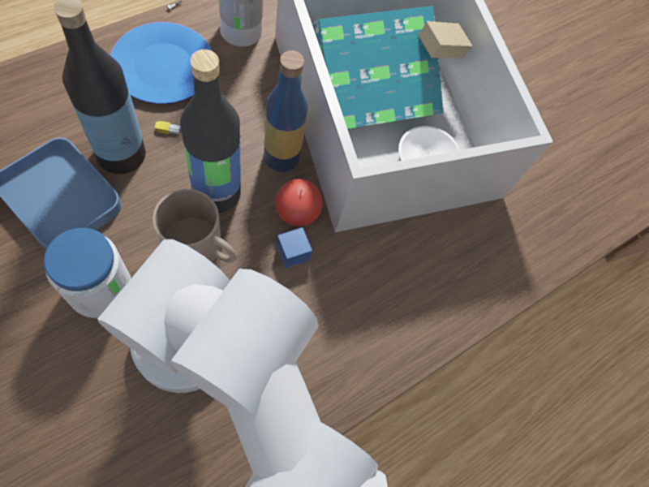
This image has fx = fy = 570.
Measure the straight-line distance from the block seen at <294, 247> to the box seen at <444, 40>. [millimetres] 406 mm
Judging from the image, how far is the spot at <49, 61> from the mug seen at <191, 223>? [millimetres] 390 mm
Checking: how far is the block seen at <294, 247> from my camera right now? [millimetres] 839 mm
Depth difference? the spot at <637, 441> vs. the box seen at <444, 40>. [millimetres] 728 mm
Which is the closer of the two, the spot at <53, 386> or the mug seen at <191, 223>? the spot at <53, 386>
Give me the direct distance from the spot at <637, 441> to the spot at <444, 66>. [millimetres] 1255 mm
